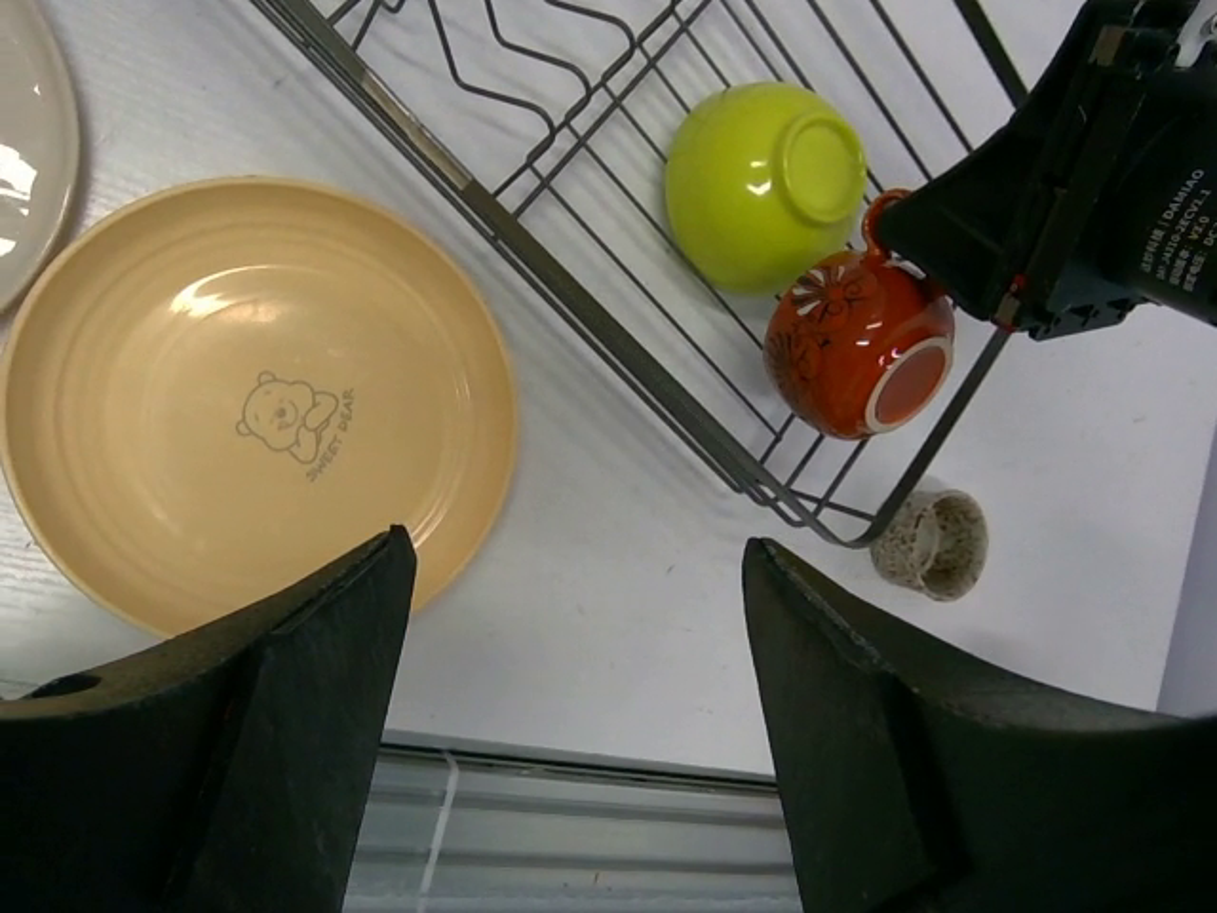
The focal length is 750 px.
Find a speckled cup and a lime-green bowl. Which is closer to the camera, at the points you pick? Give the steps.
Speckled cup: pixel (932, 552), depth ≈ 51.4 cm
Lime-green bowl: pixel (767, 166), depth ≈ 35.1 cm
Compare the depths: 35.1 < 51.4
Answer: lime-green bowl
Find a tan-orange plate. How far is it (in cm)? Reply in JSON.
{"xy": [255, 375], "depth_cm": 32.2}
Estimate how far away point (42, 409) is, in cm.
27.9
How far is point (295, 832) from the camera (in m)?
0.095
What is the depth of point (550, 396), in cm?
39.0
